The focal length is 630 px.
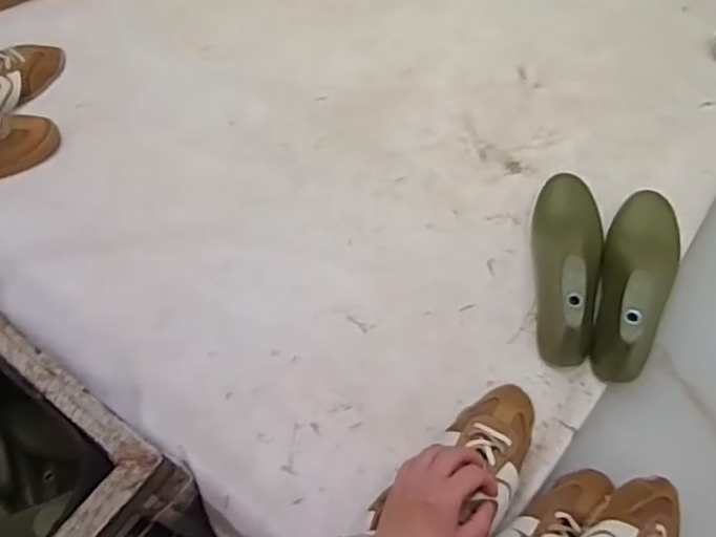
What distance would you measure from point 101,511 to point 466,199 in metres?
0.544

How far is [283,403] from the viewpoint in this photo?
698 millimetres

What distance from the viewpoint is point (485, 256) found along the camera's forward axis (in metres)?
0.776

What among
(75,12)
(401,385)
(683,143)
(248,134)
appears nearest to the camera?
(401,385)

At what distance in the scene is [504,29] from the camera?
92.8 cm

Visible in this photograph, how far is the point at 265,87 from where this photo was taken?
3.126 feet

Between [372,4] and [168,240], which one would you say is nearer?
[168,240]

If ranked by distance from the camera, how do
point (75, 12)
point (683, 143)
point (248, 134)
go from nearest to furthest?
point (683, 143), point (248, 134), point (75, 12)

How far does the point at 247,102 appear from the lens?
0.945m

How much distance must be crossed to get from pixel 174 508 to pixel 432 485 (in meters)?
0.268

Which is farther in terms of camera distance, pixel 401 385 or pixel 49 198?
pixel 49 198

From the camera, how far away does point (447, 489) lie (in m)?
0.543

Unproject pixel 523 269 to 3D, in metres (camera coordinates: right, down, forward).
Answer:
(0.197, 0.001, 0.758)

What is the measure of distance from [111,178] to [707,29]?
909mm

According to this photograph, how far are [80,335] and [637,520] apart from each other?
61.8cm

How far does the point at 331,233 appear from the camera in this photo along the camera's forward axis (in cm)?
81.6

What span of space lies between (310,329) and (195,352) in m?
0.136

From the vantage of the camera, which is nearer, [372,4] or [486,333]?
[486,333]

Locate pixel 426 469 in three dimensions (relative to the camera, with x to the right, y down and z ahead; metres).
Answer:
(0.062, 0.180, 0.568)

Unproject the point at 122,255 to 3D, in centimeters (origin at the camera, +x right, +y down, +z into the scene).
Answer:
(-30.7, -1.7, 82.8)

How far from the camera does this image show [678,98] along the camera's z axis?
34.09 inches

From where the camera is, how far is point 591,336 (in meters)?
0.684

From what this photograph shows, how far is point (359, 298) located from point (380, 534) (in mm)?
292
